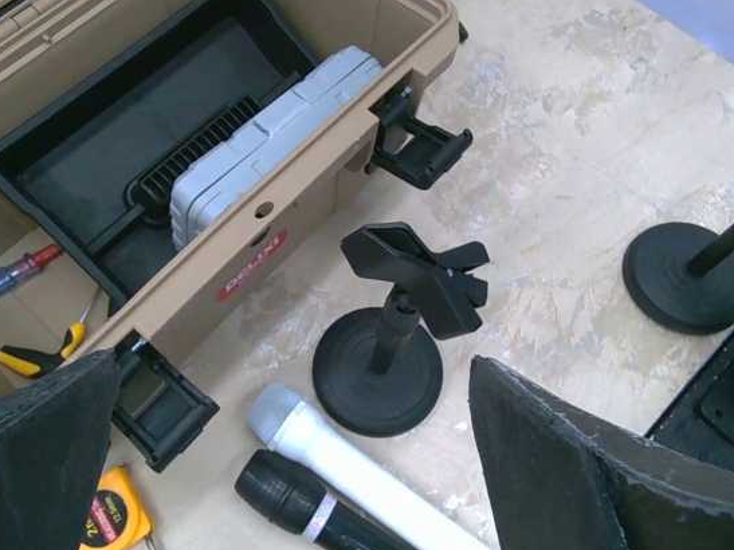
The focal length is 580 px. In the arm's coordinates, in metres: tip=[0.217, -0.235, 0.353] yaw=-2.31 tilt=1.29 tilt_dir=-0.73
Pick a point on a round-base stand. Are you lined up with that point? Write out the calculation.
Round-base stand: at (377, 404)
Going straight down, the gripper lands at: (317, 484)
Gap right in the image ≈ 0.048 m
Gap up in the image ≈ 0.063 m
Image right, in the arm's axes = (cos(yaw), sin(yaw)) = (cos(-2.31), sin(-2.31)) = (-0.674, -0.739)
Image up, in the arm's axes = (-sin(yaw), cos(yaw)) = (0.739, -0.674)
Move = gap right × image right + gap up × image up = 0.048 × (-0.674, -0.739) + 0.063 × (0.739, -0.674) = (0.014, -0.078) m
Goal = tip + move = (0.217, -0.235) + (0.014, -0.078) = (0.231, -0.313) m
Distance to move = √(0.014² + (-0.078)²) = 0.079 m
Lined up (within 0.02 m)? 0.079 ≥ 0.02, so no
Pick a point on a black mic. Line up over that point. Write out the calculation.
Black mic: at (279, 487)
Going straight down, the gripper lands at: (317, 484)
Gap right in the image ≈ -0.027 m
Gap up in the image ≈ -0.003 m
Image right, in the arm's axes = (cos(yaw), sin(yaw)) = (cos(-2.31), sin(-2.31)) = (-0.674, -0.739)
Image up, in the arm's axes = (-sin(yaw), cos(yaw)) = (0.739, -0.674)
Move = gap right × image right + gap up × image up = -0.027 × (-0.674, -0.739) + (-0.003) × (0.739, -0.674) = (0.016, 0.022) m
Goal = tip + move = (0.217, -0.235) + (0.016, 0.022) = (0.233, -0.213) m
Distance to move = √(0.016² + 0.022²) = 0.027 m
Lined up already (within 0.02 m)? 0.027 ≥ 0.02, so no
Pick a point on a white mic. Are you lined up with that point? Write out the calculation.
White mic: at (290, 427)
Going straight down, the gripper lands at: (317, 484)
Gap right in the image ≈ -0.020 m
Gap up in the image ≈ 0.038 m
Image right, in the arm's axes = (cos(yaw), sin(yaw)) = (cos(-2.31), sin(-2.31)) = (-0.674, -0.739)
Image up, in the arm's axes = (-sin(yaw), cos(yaw)) = (0.739, -0.674)
Move = gap right × image right + gap up × image up = -0.020 × (-0.674, -0.739) + 0.038 × (0.739, -0.674) = (0.042, -0.011) m
Goal = tip + move = (0.217, -0.235) + (0.042, -0.011) = (0.259, -0.246) m
Distance to move = √(0.042² + (-0.011)²) = 0.043 m
Lined up (within 0.02 m)? 0.043 ≥ 0.02, so no
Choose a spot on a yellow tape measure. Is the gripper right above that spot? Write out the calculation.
Yellow tape measure: at (117, 527)
Going straight down, the gripper lands at: (317, 484)
Gap right in the image ≈ -0.147 m
Gap up in the image ≈ -0.030 m
Image right, in the arm's axes = (cos(yaw), sin(yaw)) = (cos(-2.31), sin(-2.31)) = (-0.674, -0.739)
Image up, in the arm's axes = (-sin(yaw), cos(yaw)) = (0.739, -0.674)
Move = gap right × image right + gap up × image up = -0.147 × (-0.674, -0.739) + (-0.030) × (0.739, -0.674) = (0.077, 0.129) m
Goal = tip + move = (0.217, -0.235) + (0.077, 0.129) = (0.294, -0.106) m
Distance to move = √(0.077² + 0.129²) = 0.150 m
Lined up (within 0.02 m)? 0.150 ≥ 0.02, so no
